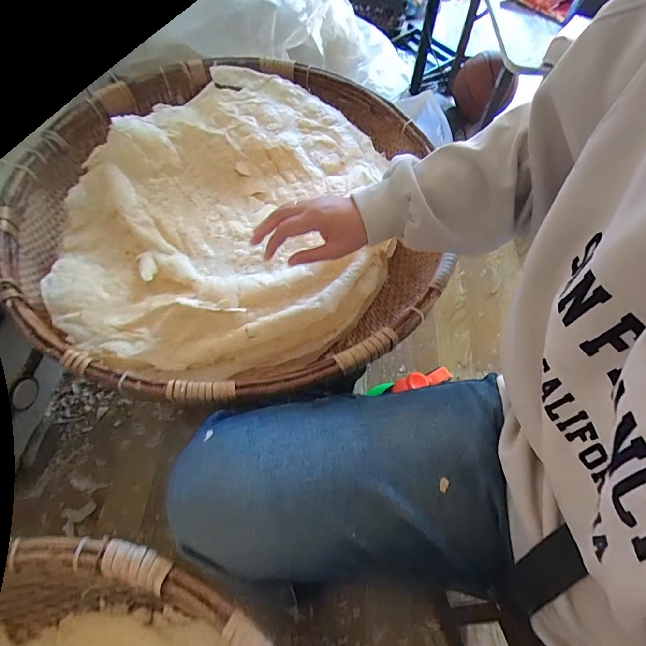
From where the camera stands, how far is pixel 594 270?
22.7cm

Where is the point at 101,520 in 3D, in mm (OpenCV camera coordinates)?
(-432, 385, 724)

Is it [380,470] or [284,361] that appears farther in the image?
[284,361]

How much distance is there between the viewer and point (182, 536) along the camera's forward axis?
1.072ft

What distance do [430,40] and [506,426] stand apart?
4.682ft

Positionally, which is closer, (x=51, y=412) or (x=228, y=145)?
(x=228, y=145)

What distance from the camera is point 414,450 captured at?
14.29 inches

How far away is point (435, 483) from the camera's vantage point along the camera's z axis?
0.355 m

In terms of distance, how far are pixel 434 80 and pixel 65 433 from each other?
1.589 metres

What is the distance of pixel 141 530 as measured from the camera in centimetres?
72.4

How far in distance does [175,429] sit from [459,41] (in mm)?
1655

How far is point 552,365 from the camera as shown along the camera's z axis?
255 millimetres

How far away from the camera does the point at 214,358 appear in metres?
0.509

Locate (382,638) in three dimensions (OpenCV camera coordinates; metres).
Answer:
(0.106, 0.560, 0.661)

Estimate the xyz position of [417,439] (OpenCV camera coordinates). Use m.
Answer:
(0.093, 0.115, 0.369)

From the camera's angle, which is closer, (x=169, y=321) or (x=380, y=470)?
(x=380, y=470)

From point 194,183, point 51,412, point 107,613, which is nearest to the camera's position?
point 107,613

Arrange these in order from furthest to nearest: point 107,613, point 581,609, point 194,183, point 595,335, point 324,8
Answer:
point 324,8
point 194,183
point 107,613
point 581,609
point 595,335

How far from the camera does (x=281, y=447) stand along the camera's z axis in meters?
0.347

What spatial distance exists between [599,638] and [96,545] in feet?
1.388

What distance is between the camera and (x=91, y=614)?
0.402 metres

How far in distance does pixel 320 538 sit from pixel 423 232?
0.341m

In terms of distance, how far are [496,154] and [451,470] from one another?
334 millimetres
